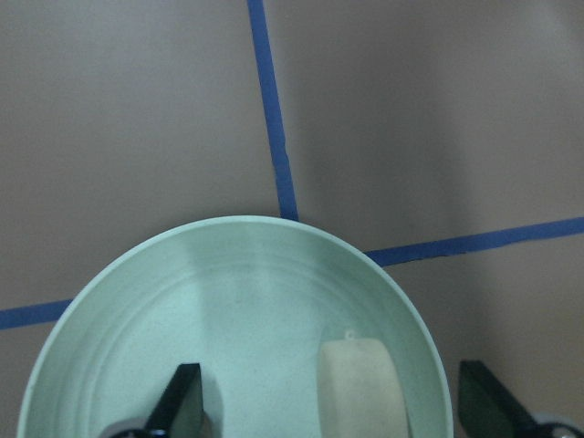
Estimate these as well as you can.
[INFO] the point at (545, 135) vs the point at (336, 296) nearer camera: the point at (336, 296)
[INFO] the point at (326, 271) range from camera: 227 mm
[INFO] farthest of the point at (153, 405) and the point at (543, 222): the point at (543, 222)
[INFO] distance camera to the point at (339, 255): 219 mm
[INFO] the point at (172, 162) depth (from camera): 242 mm
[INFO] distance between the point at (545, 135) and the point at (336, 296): 170 mm
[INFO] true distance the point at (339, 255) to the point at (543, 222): 133 mm
